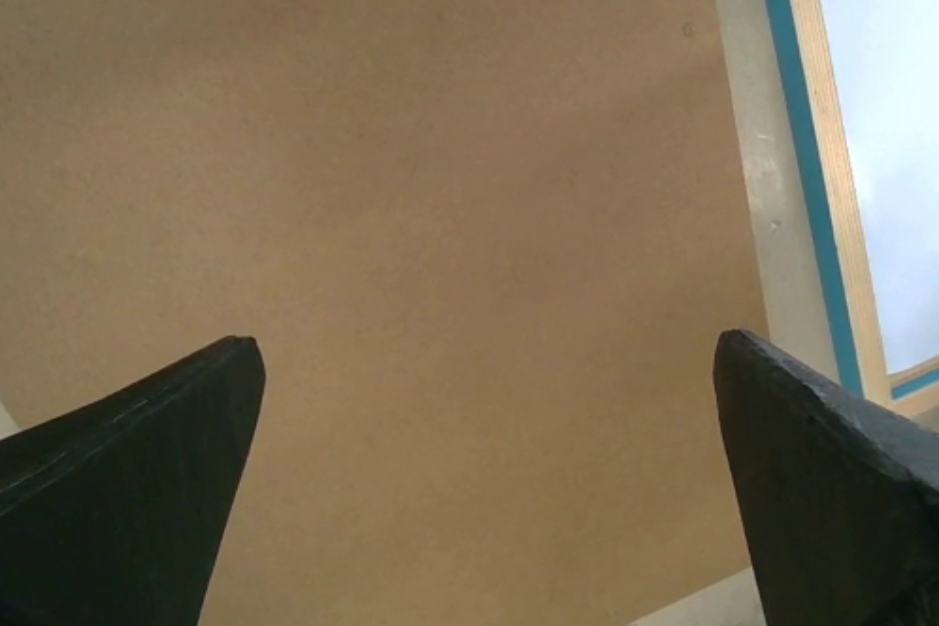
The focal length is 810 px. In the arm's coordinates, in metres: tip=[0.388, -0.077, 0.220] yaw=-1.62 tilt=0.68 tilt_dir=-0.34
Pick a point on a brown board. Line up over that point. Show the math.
Brown board: pixel (266, 80)
Spot straight below the gripper: (407, 195)
Offset right in the picture ≈ -0.049 m
Offset up in the picture ≈ 0.045 m
Picture right, in the arm's axes = (cos(yaw), sin(yaw)) = (cos(-1.62), sin(-1.62)) = (-0.049, -0.999)
Picture up, in the arm's axes = (-sin(yaw), cos(yaw)) = (0.999, -0.049)
Move = offset right · picture right + offset up · picture up = -0.049 · (-0.049, -0.999) + 0.045 · (0.999, -0.049) = (0.047, 0.047) m
New position = tip + move = (0.388, -0.077) + (0.047, 0.047) = (0.435, -0.030) m
Length of the move = √(0.047² + 0.047²) = 0.066 m
Lined up before the move (within 0.02 m)? 0.066 ≥ 0.02, so no
